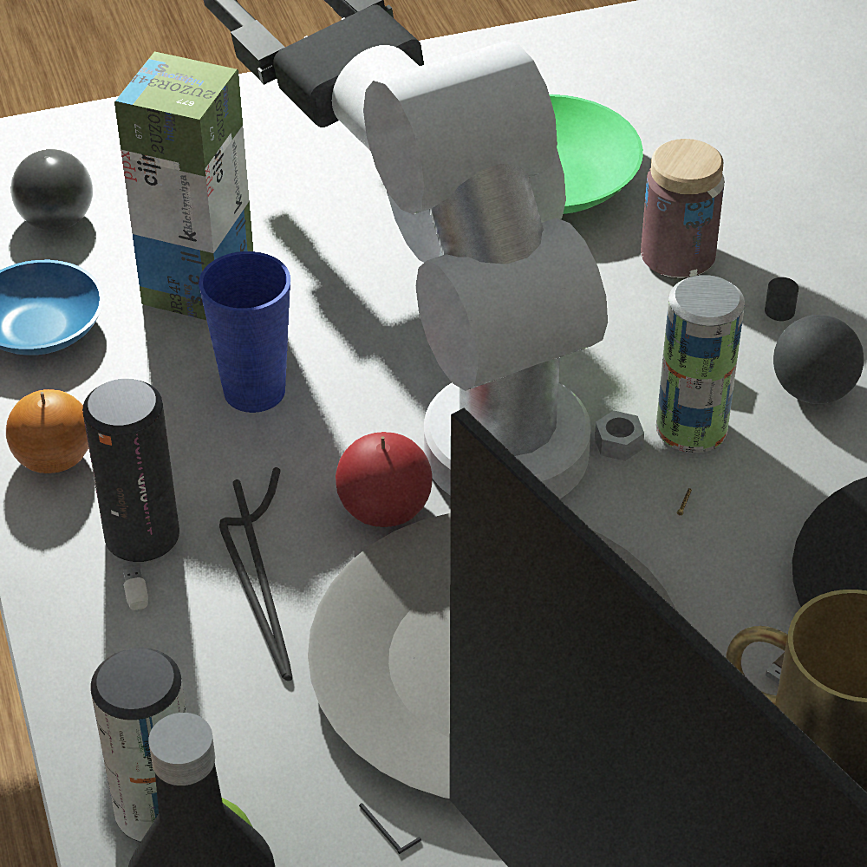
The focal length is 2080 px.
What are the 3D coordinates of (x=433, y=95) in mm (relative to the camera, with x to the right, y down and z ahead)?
(0, -221, 1361)

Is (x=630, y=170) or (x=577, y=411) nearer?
(x=577, y=411)

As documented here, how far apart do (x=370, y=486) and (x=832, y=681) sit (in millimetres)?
339

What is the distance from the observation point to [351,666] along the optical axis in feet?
4.522

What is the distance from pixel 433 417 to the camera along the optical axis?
1512 millimetres

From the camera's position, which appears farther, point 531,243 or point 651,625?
point 531,243

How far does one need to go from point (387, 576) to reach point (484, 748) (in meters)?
0.305

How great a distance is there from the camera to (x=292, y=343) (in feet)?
5.317

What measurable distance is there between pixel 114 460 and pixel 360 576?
187 millimetres

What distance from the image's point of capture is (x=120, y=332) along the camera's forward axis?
1.631 metres

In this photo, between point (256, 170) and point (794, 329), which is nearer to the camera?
point (794, 329)

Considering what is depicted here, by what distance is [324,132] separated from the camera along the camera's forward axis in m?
1.815

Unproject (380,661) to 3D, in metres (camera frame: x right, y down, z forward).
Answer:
(-0.036, 0.152, 1.388)

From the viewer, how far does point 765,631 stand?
1.293 meters

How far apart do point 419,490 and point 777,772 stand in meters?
0.599

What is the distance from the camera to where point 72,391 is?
158.3cm

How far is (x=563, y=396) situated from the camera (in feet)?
5.009
